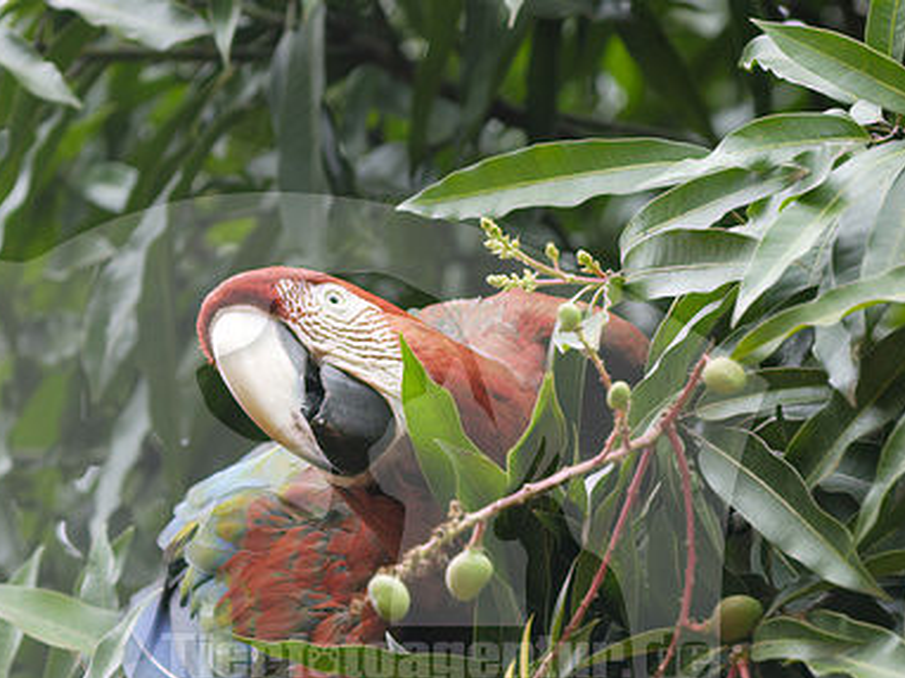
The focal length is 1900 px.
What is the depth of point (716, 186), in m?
1.082
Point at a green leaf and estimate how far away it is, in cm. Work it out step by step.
Position in the image: (553, 176)
Edge pixels: (401, 205), (704, 150)
Size in pixels = √((704 - 401)² + (205 - 150)²) = 308 px
Physical size ≈ 18.0 cm
Depth = focal length · physical size / size in pixels = 1900 · 18.0 / 308 = 111.0 cm
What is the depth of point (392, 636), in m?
1.037
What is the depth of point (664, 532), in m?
1.027
